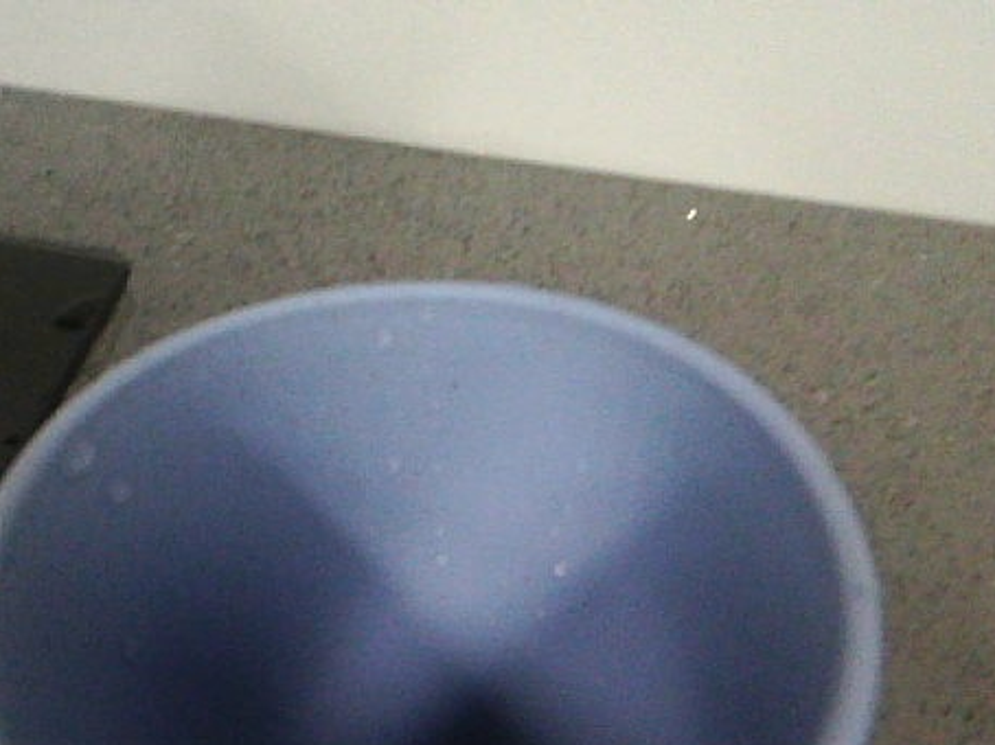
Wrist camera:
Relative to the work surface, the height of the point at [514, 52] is 3.4 centimeters.
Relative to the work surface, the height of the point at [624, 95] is 2.3 centimeters.
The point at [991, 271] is 0.0 centimeters above the work surface.
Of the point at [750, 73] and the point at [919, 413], the point at [919, 413] is lower.
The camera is 19.0 centimeters above the work surface.
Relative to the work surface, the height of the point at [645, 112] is 1.8 centimeters.
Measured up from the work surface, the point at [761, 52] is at 4.4 centimeters.
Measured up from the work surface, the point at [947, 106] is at 3.3 centimeters.
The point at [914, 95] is 3.5 centimeters above the work surface.
